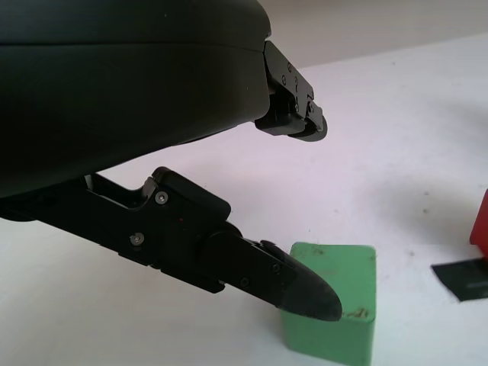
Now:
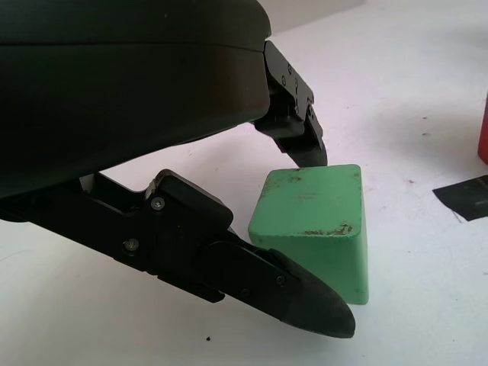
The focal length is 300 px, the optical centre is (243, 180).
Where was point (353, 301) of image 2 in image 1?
out of view
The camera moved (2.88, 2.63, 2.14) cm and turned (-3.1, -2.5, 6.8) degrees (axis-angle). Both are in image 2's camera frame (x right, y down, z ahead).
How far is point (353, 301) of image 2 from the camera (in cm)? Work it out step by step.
In image 1: out of view, so can't triangulate
Depth ~ 14.2 cm
